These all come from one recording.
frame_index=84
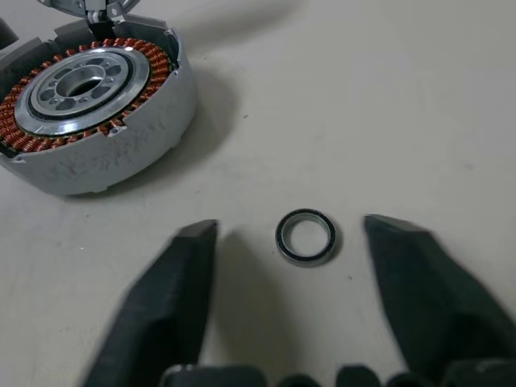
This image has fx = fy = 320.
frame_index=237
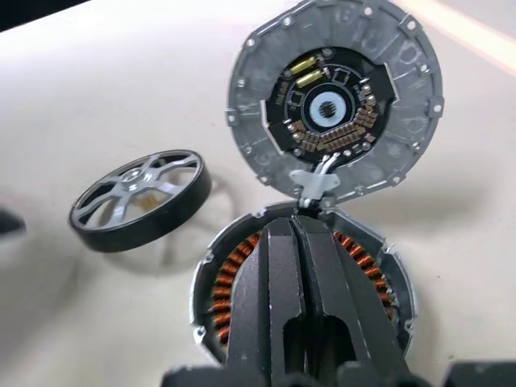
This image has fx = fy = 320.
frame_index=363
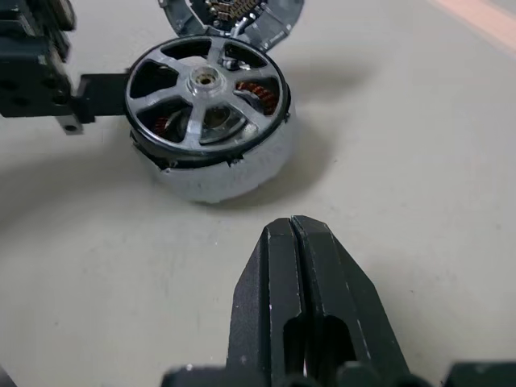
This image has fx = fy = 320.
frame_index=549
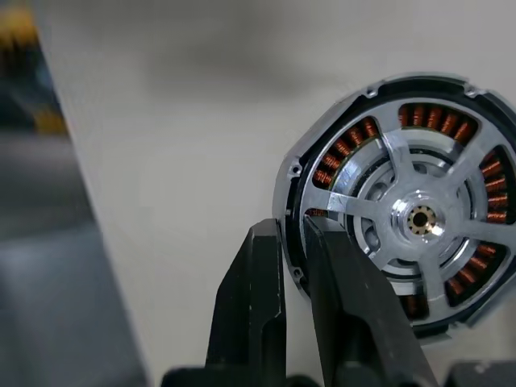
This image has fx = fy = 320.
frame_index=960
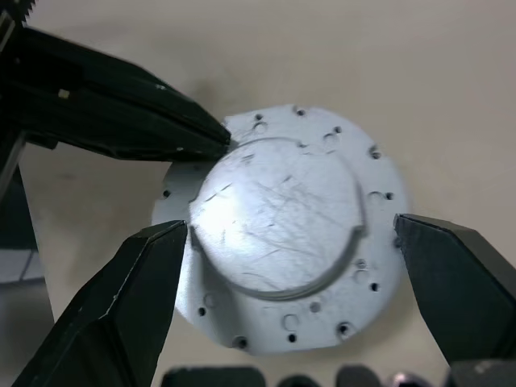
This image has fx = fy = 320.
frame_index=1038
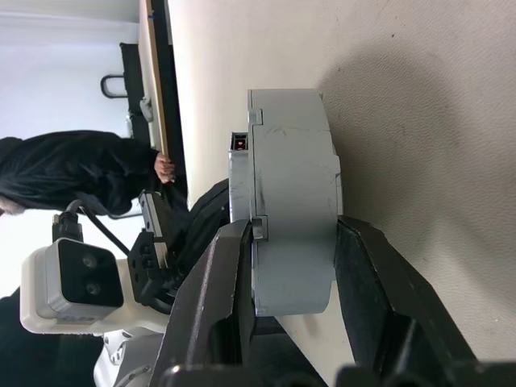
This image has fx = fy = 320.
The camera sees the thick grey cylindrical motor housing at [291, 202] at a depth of 9.1 centimetres.
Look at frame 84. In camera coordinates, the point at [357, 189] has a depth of 11.7 centimetres.
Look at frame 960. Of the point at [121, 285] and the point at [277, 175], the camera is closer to the point at [121, 285].
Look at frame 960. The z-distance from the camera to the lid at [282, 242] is 10.1 centimetres.
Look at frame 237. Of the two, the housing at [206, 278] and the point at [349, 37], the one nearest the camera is the point at [349, 37].
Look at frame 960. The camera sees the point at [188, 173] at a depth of 12.0 centimetres.
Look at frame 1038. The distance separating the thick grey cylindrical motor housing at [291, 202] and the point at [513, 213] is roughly 5.7 centimetres.
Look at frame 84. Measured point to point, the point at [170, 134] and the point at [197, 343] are 8.5 centimetres apart.
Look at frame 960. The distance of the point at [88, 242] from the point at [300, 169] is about 11.4 centimetres.
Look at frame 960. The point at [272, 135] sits 11.8 centimetres from the camera.
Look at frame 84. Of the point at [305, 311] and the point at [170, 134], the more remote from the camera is the point at [170, 134].
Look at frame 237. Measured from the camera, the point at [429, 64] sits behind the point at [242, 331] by 6.4 centimetres.
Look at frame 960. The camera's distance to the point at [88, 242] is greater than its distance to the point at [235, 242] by 5.4 centimetres.
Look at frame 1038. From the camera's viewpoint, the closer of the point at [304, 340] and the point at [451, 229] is the point at [451, 229].
